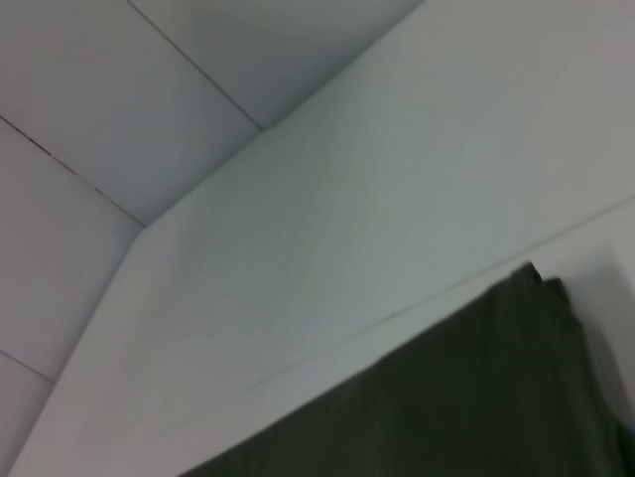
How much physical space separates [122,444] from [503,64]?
1.761ft

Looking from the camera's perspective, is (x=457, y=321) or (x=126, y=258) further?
(x=126, y=258)

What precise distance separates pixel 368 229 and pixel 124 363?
17.13 inches

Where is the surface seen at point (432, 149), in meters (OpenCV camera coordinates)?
(0.100, -0.084, 0.552)

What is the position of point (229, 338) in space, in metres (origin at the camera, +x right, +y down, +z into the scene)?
(-0.095, 0.098, 0.607)

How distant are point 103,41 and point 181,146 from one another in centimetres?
21.3

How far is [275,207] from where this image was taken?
0.760 metres

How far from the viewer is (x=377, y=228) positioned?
531 millimetres

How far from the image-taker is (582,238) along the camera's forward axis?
347 mm

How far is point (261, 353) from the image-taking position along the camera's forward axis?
539mm

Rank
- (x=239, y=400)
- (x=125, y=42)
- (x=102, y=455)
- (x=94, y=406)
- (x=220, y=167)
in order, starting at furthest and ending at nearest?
(x=220, y=167)
(x=125, y=42)
(x=94, y=406)
(x=102, y=455)
(x=239, y=400)

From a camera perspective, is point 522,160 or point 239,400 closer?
point 522,160

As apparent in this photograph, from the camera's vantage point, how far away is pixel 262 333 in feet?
1.845

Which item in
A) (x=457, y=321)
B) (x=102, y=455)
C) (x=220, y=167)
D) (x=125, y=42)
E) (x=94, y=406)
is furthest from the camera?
(x=220, y=167)

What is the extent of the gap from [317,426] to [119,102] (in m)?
0.820

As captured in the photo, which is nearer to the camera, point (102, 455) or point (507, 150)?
point (507, 150)

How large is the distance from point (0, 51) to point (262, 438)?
0.898 m

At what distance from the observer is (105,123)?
1.093 m

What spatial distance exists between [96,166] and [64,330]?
32.2cm

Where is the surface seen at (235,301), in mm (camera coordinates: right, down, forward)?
(-96, 66, 657)

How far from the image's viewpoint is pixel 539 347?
0.302 meters

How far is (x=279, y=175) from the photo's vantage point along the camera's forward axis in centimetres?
83.0

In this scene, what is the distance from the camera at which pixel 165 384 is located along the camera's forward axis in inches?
25.69
